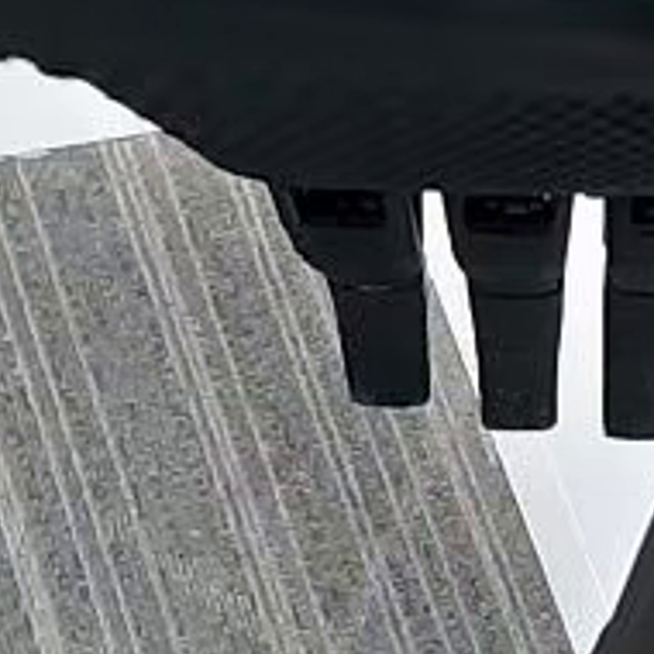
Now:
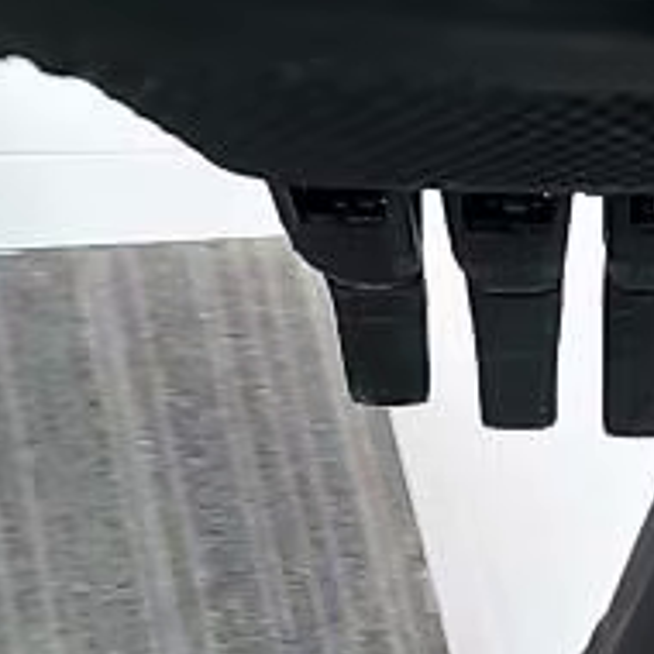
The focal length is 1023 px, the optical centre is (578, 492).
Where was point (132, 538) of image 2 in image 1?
[195, 421]
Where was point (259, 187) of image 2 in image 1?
hidden
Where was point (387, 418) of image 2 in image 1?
hidden
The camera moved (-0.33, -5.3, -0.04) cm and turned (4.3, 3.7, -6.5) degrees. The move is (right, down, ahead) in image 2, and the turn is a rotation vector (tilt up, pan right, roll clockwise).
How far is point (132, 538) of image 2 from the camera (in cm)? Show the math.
In image 1: (195, 421)
Lens distortion: small
Corrected for the turn = (195, 421) rotated by (-4.3, -3.7, 6.5) degrees = (126, 449)
Parallax in y = 449 − 538 = -89 px
Pixels from centre = 449 − 492 = -43 px
Depth = (focal length × move down − pixels from centre × move ahead) ÷ parallax = (1023 × (-5.3) − (-43) × (-0.04)) ÷ (-89) = (-5421.9 − 1.72) ÷ (-89) = -5423.62 ÷ (-89) = 60.9 cm
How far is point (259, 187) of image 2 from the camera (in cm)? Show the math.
In image 1: hidden, so can't triangulate
Estimated depth ≈ 62.5 cm
